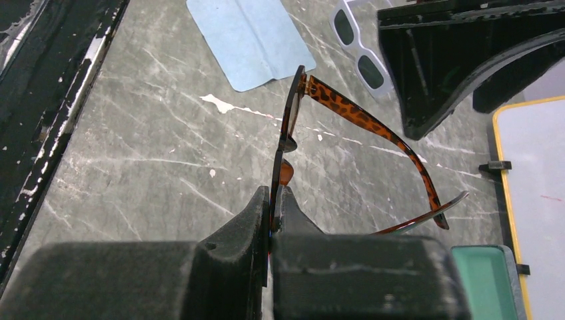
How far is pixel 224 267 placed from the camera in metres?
0.044

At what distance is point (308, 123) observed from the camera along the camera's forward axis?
0.370m

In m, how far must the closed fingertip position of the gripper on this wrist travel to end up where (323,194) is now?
0.204

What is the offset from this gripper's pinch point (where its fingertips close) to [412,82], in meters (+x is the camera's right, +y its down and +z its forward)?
(0.079, -0.064, 0.021)

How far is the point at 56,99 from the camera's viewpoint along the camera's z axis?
272 mm

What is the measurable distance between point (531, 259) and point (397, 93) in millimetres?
379

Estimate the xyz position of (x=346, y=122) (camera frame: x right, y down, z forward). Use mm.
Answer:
(80, -49, 392)

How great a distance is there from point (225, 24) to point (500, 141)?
0.458m

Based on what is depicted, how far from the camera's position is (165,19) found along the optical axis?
13.43 inches

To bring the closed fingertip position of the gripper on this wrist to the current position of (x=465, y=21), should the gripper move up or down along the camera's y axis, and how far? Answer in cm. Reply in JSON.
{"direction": "up", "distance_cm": 8.1}

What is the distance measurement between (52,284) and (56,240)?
0.904ft

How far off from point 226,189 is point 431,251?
0.285 metres

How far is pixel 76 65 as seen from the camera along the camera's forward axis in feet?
0.943

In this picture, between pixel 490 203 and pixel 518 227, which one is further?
pixel 490 203

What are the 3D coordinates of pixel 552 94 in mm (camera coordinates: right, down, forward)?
(506, -123, 548)

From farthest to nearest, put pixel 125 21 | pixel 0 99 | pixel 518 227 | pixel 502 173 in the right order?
pixel 502 173 > pixel 518 227 > pixel 125 21 > pixel 0 99

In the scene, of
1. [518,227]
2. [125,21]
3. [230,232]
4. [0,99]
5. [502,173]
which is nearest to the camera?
[230,232]

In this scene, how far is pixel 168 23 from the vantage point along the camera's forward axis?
0.340m

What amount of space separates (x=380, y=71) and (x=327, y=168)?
0.155 m

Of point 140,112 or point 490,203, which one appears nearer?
point 140,112

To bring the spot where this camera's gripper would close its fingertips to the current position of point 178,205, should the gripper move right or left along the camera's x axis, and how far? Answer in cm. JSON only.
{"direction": "left", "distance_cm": 10.2}

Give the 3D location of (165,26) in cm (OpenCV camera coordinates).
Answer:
(-14.4, -15.6, 33.8)

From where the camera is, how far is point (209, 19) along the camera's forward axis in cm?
36.3

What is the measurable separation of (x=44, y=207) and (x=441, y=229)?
447 mm

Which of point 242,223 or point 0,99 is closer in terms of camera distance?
point 242,223

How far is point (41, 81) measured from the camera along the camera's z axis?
0.888 ft

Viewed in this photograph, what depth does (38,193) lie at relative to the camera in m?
0.246
